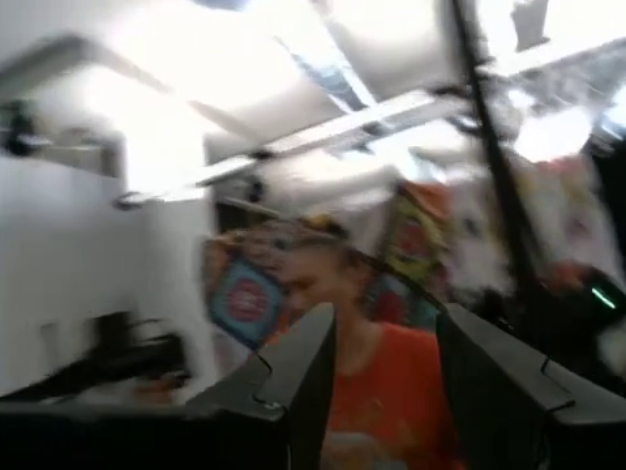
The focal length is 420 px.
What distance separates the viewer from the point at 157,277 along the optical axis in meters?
3.27

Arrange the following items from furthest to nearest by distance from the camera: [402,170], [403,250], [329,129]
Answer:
[402,170] > [329,129] > [403,250]

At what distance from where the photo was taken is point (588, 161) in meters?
1.63

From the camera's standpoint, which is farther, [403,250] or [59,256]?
[59,256]

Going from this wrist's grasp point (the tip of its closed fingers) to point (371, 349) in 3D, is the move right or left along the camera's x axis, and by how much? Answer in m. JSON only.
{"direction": "right", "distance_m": 0.107}

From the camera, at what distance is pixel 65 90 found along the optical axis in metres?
2.50

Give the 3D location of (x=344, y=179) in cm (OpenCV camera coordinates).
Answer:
(30.6, -52.1, 398.2)

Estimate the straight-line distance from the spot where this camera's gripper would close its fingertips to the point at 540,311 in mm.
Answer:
193

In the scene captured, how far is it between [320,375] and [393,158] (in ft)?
12.97

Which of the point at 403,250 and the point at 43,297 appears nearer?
the point at 403,250

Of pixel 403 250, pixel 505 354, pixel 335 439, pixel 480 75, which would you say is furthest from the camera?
pixel 403 250

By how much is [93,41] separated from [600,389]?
2.61 metres

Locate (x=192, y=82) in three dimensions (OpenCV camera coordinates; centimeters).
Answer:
(-72.9, -92.3, 263.2)

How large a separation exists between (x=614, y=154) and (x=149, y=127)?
8.945 ft

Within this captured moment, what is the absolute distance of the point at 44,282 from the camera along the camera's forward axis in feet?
9.83

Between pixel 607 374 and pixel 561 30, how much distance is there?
228.0cm

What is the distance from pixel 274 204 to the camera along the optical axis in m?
4.36

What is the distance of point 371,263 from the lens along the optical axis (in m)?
1.79

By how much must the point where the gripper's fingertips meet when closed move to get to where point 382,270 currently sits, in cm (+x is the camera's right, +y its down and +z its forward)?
(27.7, 13.1, 165.8)

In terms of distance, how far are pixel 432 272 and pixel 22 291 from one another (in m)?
2.70

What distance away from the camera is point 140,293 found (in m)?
3.25

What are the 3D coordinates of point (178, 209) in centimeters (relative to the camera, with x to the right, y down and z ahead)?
(-103.3, -19.5, 334.1)

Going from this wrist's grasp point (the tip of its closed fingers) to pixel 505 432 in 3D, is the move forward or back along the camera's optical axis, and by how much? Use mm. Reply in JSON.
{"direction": "back", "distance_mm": 43}

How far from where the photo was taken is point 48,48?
85.92 inches

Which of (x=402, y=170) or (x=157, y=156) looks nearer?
(x=157, y=156)

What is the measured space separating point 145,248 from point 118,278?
29.1 centimetres

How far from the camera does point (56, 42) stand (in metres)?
2.16
